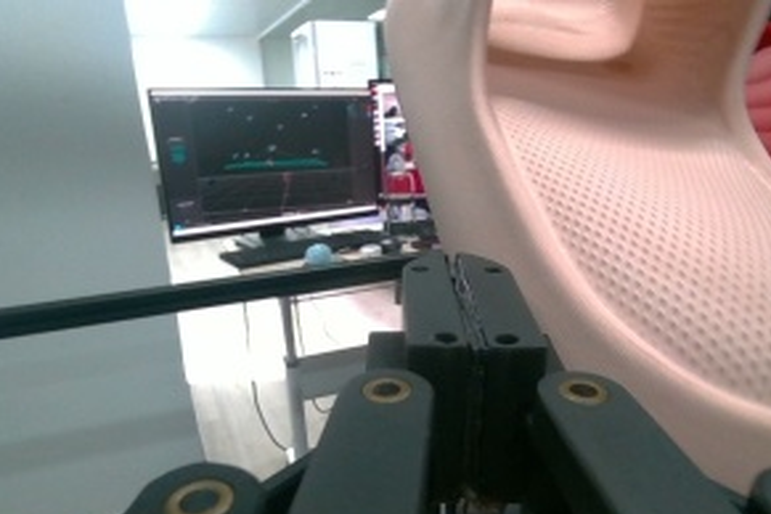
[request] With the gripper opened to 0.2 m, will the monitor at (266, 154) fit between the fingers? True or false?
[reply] False.
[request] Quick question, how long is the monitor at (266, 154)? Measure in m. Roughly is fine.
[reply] The estimate for the length of the monitor at (266, 154) is 0.6 m.
